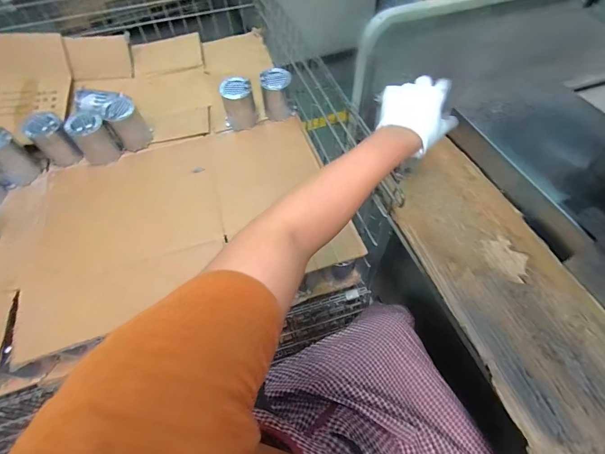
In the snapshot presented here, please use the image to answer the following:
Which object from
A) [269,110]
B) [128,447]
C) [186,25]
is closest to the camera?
[128,447]

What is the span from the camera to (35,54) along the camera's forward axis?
3.072ft

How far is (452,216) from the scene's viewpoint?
0.529 meters

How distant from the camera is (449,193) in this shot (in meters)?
0.556

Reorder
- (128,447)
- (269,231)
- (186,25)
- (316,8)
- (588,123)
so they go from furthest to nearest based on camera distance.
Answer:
(316,8) > (186,25) > (588,123) > (269,231) > (128,447)

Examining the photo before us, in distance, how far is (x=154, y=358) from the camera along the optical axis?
0.531 ft

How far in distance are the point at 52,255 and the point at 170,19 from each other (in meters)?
0.817

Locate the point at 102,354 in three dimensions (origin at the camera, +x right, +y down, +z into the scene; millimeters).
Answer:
(-107, 68, 165)

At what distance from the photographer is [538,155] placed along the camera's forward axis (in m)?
0.550

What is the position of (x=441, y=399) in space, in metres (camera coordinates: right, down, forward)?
(0.254, 0.313, 0.560)

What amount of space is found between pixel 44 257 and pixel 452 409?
891 millimetres

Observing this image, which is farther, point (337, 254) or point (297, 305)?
point (297, 305)

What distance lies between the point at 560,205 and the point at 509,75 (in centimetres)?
34.4

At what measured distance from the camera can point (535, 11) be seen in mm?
566

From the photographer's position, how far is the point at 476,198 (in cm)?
54.8

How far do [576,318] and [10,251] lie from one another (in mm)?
1069

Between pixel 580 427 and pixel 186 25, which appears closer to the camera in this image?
pixel 580 427

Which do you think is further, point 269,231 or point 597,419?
point 597,419

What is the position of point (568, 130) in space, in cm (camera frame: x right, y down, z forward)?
(50.3, -18.3, 58.3)

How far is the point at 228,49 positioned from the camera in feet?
3.534

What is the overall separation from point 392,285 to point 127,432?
928 millimetres

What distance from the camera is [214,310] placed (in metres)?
0.197

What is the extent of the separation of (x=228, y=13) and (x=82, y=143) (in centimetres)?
65.2
